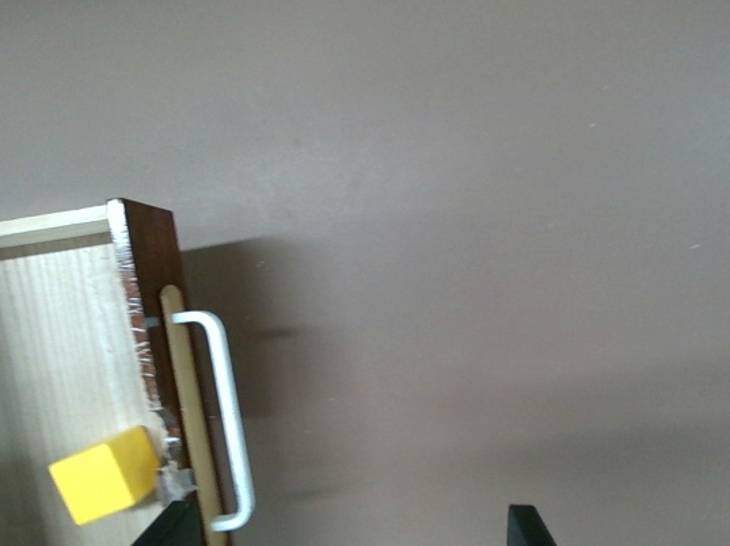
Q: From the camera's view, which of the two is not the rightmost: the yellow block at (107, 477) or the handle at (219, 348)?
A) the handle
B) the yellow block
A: B
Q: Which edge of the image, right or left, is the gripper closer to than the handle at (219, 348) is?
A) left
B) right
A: B
